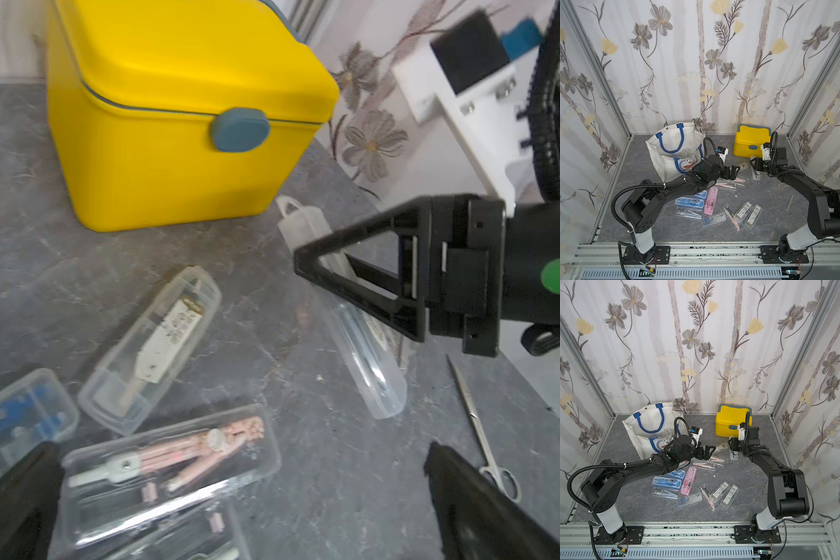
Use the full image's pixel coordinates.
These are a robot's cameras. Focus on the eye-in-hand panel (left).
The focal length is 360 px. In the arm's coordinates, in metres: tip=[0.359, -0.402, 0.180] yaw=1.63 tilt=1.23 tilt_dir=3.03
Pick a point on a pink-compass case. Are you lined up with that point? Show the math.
Pink-compass case: pixel (170, 467)
Spot straight below the gripper: (126, 531)
Offset right in the picture ≈ 0.022 m
Offset up in the picture ≈ 0.032 m
Picture right, in the arm's axes = (cos(yaw), sin(yaw)) = (cos(1.63), sin(1.63)) = (-0.059, 0.998)
Picture up, in the arm's axes = (-sin(yaw), cos(yaw)) = (-0.998, -0.059)
Move = offset right × picture right + offset up × picture up = 0.022 × (-0.059, 0.998) + 0.032 × (-0.998, -0.059) = (-0.033, 0.020) m
Goal = tip + move = (0.359, -0.402) + (-0.033, 0.020) = (0.326, -0.382) m
Distance to move = √((-0.033)² + 0.020²) = 0.039 m
Lined up (within 0.02 m)? 0.039 ≥ 0.02, so no
